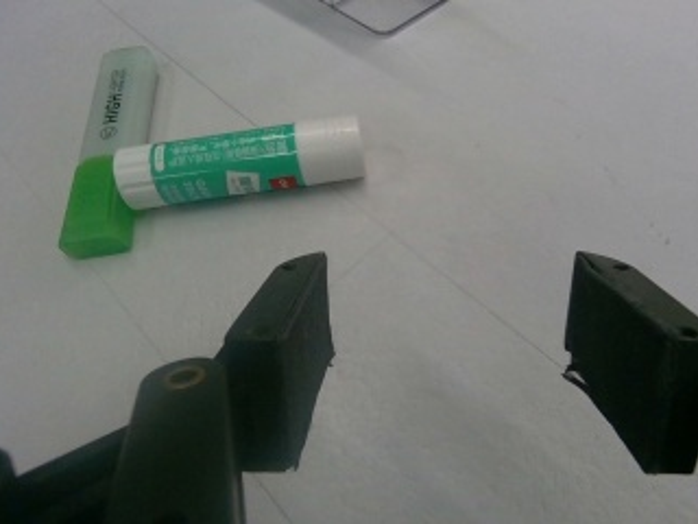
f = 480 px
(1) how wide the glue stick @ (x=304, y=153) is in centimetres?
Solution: The real width of the glue stick @ (x=304, y=153) is roughly 2.4 cm.
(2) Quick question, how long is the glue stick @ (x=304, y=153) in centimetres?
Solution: Measured along its longest side, the glue stick @ (x=304, y=153) is about 9.4 cm.
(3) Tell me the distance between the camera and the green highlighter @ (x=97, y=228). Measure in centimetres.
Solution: The green highlighter @ (x=97, y=228) is at a depth of 17.9 cm.
